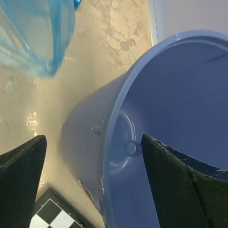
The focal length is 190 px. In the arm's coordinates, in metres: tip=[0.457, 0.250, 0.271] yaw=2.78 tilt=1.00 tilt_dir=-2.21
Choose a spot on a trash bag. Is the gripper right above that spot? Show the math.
Trash bag: at (25, 33)
Where the gripper would land: (93, 139)
Error right in the image ~ -0.044 m
Error up in the image ~ 0.200 m
Image right, in the arm's axes = (cos(yaw), sin(yaw)) = (cos(2.78), sin(2.78)) = (-0.935, 0.354)
Image up, in the arm's axes = (-sin(yaw), cos(yaw)) = (-0.354, -0.935)
Move = error right * image right + error up * image up = -0.044 * (-0.935, 0.354) + 0.200 * (-0.354, -0.935) = (-0.030, -0.203) m
New position = tip + move = (0.457, 0.250) + (-0.030, -0.203) = (0.427, 0.047) m
Distance to move = sqrt((-0.030)**2 + (-0.203)**2) = 0.205 m
Lined up (within 0.02 m)? 0.205 >= 0.02, so no
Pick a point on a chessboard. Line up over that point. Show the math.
Chessboard: at (54, 214)
Where the gripper would land: (93, 139)
Error right in the image ~ 0.017 m (measured parallel to the ground, though from here the point appears left of the landing spot)
Error up in the image ~ -0.159 m
Image right, in the arm's axes = (cos(yaw), sin(yaw)) = (cos(2.78), sin(2.78)) = (-0.935, 0.354)
Image up, in the arm's axes = (-sin(yaw), cos(yaw)) = (-0.354, -0.935)
Move = error right * image right + error up * image up = 0.017 * (-0.935, 0.354) + (-0.159) * (-0.354, -0.935) = (0.040, 0.155) m
New position = tip + move = (0.457, 0.250) + (0.040, 0.155) = (0.497, 0.405) m
Distance to move = sqrt(0.040**2 + 0.155**2) = 0.160 m
Lined up before the move (within 0.02 m)? 0.160 >= 0.02, so no
